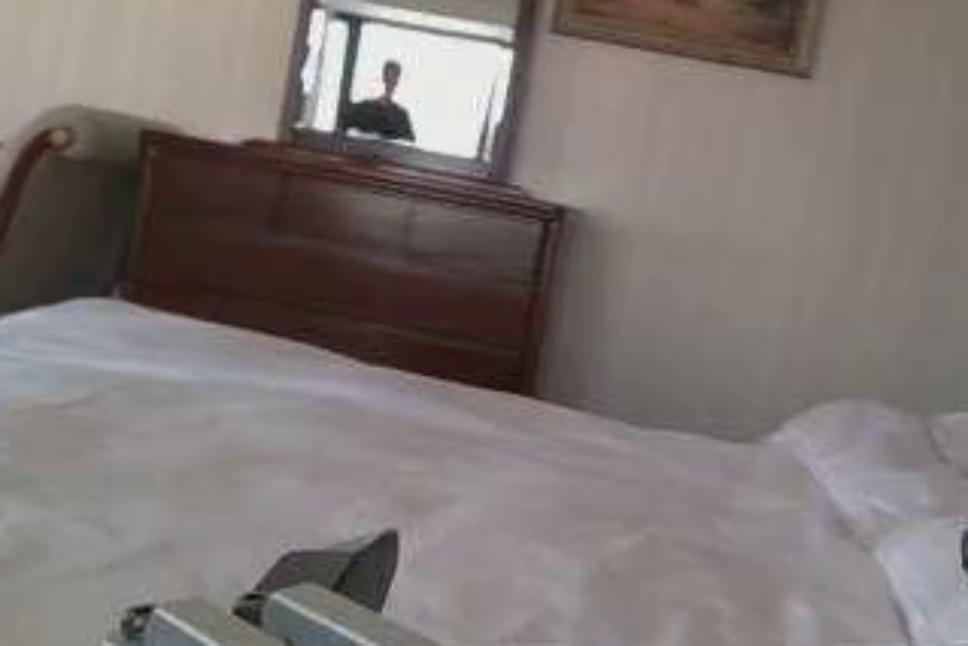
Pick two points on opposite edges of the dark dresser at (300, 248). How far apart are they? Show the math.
Physical size ≈ 112.2 cm
Edge pixels: (138, 217), (546, 295)
Size in pixels = √((546 - 138)² + (295 - 217)²) = 415 px
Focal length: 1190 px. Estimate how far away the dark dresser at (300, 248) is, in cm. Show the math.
Distance from the camera = focal length · physical size / size in pixels = 1190 · 112.2 / 415 = 321.7 cm
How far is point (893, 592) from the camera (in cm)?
102.6
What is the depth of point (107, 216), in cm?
336.5
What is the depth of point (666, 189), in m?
3.62
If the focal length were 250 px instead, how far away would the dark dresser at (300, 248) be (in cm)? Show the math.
Distance from the camera = focal length · physical size / size in pixels = 250 · 112.2 / 415 = 67.6 cm
